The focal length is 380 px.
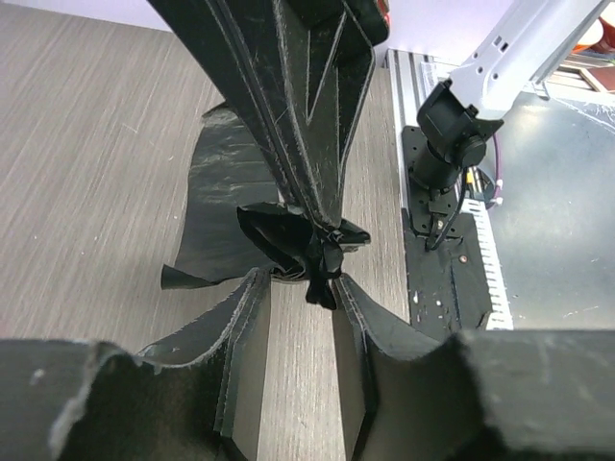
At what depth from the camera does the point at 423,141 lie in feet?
1.895

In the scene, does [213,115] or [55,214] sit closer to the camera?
[55,214]

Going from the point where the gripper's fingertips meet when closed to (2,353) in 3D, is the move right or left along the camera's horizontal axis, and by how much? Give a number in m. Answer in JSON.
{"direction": "left", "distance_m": 0.024}

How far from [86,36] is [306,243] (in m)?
0.678

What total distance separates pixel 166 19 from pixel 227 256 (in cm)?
34.2

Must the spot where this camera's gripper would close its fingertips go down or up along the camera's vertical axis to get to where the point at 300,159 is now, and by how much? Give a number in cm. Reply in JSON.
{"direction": "up", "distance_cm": 4.2}

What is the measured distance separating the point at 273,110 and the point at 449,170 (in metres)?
0.421

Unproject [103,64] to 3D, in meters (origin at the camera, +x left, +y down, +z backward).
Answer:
(0.320, -0.262, -0.583)

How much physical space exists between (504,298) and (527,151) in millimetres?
286

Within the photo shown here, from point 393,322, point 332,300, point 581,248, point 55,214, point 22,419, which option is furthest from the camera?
point 581,248

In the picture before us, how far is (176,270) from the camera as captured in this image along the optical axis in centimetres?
42.4

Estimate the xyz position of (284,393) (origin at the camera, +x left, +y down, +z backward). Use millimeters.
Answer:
(23, 161, -376)

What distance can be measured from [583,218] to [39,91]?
2.678 feet

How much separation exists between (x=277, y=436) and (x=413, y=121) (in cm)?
50.0

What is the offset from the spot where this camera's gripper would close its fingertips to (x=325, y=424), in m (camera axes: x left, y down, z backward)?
(-0.020, 0.170, -0.217)

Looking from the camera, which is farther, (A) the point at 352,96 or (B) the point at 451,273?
(B) the point at 451,273

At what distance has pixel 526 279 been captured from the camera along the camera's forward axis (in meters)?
0.486

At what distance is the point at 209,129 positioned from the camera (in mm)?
543

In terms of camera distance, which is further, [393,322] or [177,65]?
[177,65]

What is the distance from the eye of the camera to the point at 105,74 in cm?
57.2

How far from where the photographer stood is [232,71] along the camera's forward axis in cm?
12.0

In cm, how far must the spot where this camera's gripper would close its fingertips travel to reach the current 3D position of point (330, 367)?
27.7

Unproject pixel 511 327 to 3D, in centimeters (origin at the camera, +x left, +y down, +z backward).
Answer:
(-24.3, 11.3, -44.8)

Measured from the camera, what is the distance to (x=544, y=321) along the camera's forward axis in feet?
1.502

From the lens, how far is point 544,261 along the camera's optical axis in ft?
1.655

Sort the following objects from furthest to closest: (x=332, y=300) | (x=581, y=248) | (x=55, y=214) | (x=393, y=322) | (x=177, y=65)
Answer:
(x=177, y=65)
(x=581, y=248)
(x=55, y=214)
(x=332, y=300)
(x=393, y=322)

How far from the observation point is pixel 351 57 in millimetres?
155
